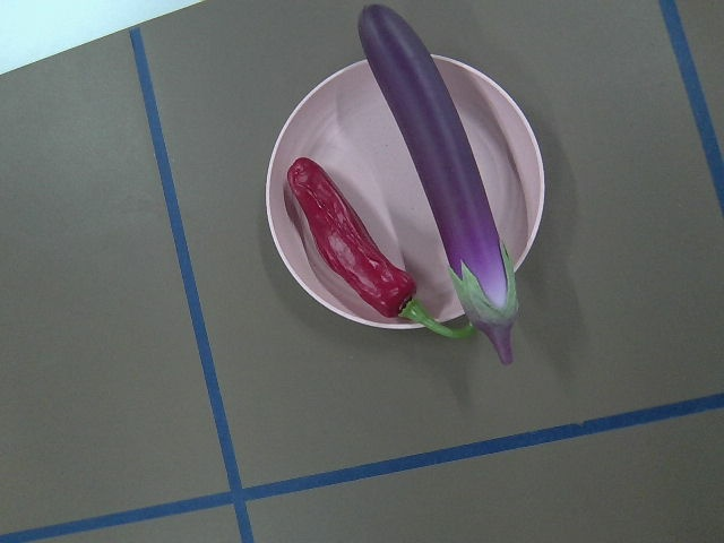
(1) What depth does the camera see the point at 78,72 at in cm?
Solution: 45.9 centimetres
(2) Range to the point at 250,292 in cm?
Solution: 42.6 centimetres
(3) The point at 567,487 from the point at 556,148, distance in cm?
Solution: 24.8 centimetres
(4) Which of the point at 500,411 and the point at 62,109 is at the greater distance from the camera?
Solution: The point at 62,109
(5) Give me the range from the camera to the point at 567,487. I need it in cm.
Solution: 38.0 centimetres
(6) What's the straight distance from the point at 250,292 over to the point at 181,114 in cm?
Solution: 16.2 centimetres
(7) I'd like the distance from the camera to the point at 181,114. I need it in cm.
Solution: 44.2 centimetres
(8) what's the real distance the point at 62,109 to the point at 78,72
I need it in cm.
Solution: 3.5 centimetres
